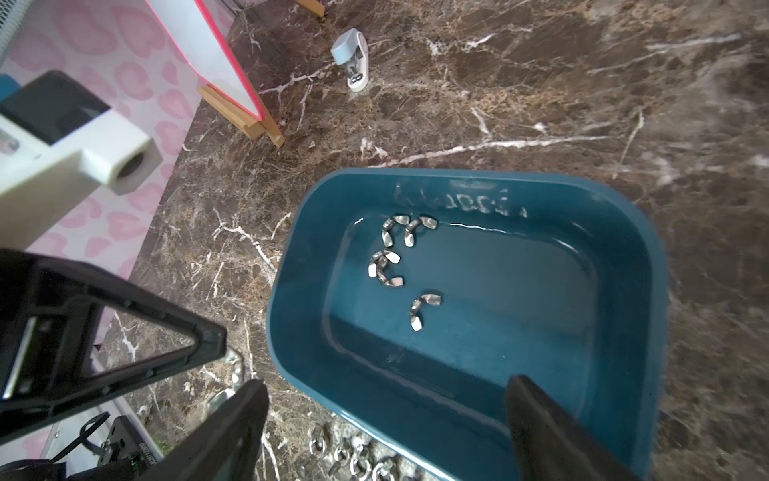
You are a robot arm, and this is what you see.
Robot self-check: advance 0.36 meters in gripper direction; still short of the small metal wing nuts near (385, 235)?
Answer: No
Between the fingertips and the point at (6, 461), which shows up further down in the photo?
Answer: The point at (6, 461)
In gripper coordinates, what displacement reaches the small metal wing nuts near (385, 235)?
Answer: Right: 0.002 meters; down: 0.024 meters; forward: 0.175 meters
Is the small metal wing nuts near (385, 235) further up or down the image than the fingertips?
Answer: Up
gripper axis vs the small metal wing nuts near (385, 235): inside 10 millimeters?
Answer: No
